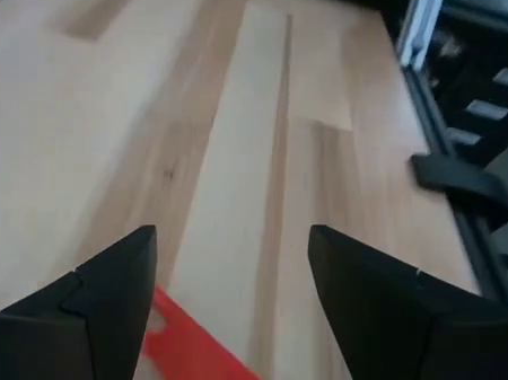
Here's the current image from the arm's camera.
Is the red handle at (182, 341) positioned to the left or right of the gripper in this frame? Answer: I'd say left.
